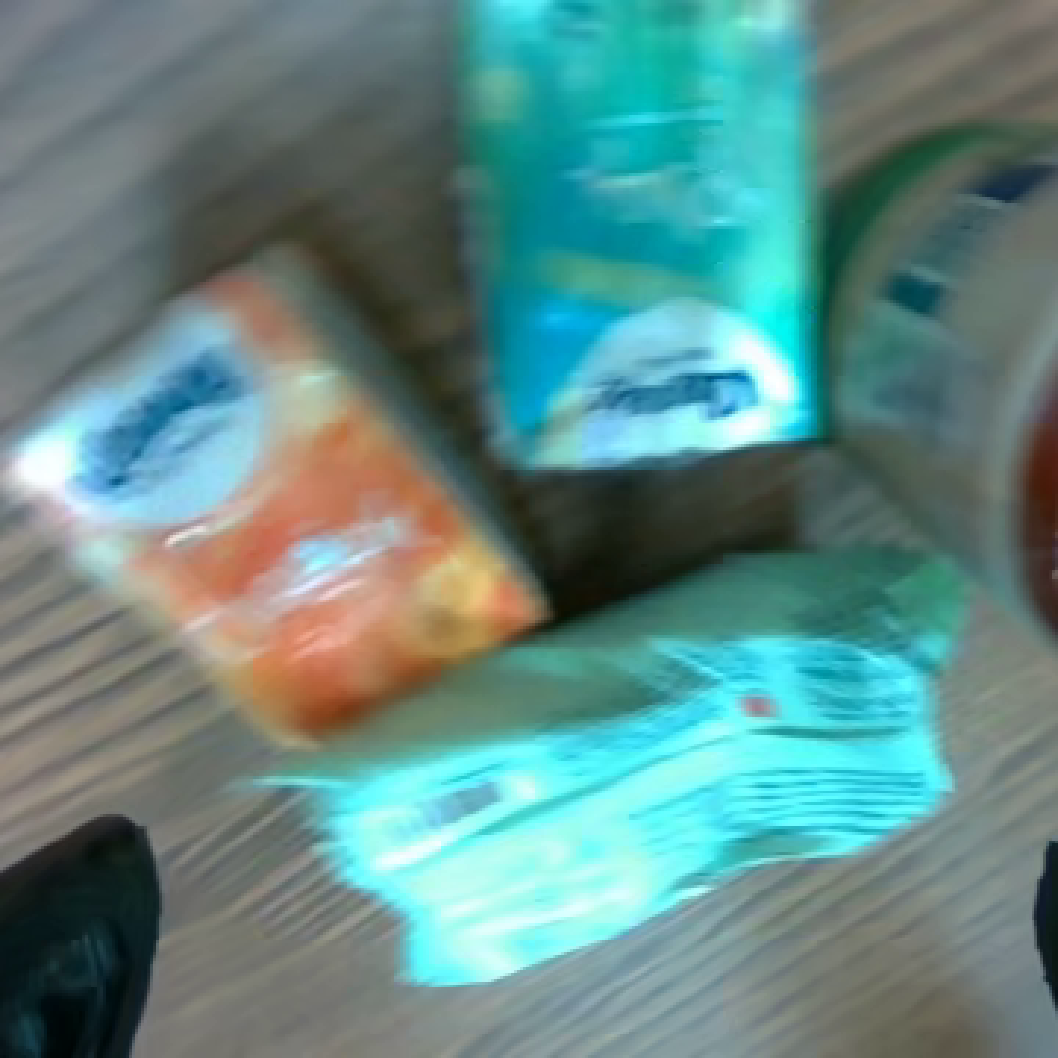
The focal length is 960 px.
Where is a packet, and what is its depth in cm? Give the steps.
Location: (639, 136)
Edges: (475, 236), (813, 226)
Size in pixels = sqrt((813 - 475)**2 + (236 - 226)**2) = 338 px
Actual size ~ 5.0 cm
Distance from the camera = focal length * actual size / size in pixels = 960 * 5.0 / 338 = 14.2 cm
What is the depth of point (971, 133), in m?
0.162
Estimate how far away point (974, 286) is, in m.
0.121
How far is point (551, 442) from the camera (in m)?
0.150
